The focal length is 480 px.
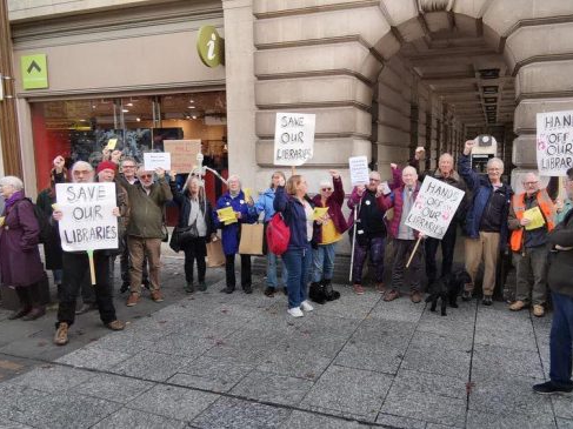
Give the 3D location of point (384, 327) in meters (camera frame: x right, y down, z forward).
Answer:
(1.21, 1.39, 5.78)

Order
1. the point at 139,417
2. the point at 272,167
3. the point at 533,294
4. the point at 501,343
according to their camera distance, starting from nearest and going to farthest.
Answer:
the point at 139,417 → the point at 501,343 → the point at 533,294 → the point at 272,167

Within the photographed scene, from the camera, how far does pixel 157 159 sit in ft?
25.1

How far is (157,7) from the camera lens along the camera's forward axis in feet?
33.4

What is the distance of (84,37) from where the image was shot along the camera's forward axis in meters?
11.3

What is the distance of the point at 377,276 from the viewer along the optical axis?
741 cm

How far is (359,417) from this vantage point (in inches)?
150

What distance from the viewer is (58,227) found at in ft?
20.0

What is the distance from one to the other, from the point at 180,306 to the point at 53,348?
5.77ft

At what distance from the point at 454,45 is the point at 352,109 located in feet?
13.4

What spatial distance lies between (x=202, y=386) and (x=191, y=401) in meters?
0.27

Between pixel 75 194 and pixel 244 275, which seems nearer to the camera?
pixel 75 194

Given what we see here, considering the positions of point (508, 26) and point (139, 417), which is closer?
point (139, 417)

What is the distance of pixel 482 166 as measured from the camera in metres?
22.3

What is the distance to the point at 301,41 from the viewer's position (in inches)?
336

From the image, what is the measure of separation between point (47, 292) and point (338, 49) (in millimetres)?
5944

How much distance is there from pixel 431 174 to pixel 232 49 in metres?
4.66

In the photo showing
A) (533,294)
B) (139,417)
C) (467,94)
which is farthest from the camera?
(467,94)

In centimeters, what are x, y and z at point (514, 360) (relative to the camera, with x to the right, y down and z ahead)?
(236, 151, 474)

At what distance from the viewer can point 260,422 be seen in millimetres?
3817

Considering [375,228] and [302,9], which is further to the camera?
[302,9]

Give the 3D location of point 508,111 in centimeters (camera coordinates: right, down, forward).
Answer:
(1251, -583, 2576)

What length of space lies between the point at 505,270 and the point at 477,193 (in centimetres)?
132
